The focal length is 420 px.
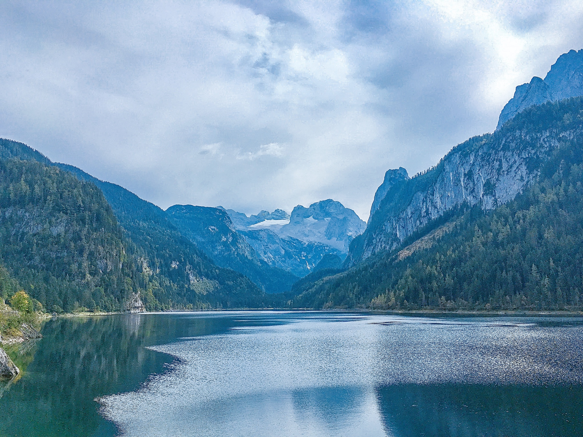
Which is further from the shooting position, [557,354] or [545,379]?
[557,354]

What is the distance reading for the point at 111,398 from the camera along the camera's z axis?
44781mm

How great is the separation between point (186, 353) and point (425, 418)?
53.5 meters

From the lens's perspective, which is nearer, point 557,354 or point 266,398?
point 266,398

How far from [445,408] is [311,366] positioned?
90.4ft

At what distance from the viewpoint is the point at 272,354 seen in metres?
77.5

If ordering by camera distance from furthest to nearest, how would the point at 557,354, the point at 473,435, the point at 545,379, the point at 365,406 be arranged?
the point at 557,354, the point at 545,379, the point at 365,406, the point at 473,435

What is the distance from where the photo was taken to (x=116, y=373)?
5906 cm

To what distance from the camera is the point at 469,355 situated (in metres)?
67.9

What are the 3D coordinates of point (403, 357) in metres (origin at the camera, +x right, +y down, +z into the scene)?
(18.46, 22.96, 69.00)

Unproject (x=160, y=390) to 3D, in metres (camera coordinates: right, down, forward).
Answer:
(-15.22, 19.96, 48.50)

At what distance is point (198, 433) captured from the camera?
33625mm

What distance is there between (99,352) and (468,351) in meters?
67.4

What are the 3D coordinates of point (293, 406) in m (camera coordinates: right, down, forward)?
(0.21, 18.68, 41.47)

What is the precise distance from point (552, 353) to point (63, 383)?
7059 cm

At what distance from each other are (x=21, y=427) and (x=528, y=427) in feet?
137

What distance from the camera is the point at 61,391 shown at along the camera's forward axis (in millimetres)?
47844

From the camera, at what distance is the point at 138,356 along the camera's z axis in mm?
75188

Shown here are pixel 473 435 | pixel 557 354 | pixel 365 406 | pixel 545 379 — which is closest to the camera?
pixel 473 435

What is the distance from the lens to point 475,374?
53031 millimetres

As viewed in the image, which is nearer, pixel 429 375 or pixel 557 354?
pixel 429 375

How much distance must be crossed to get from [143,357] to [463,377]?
52.7 meters

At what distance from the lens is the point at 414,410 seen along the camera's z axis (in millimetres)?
39219
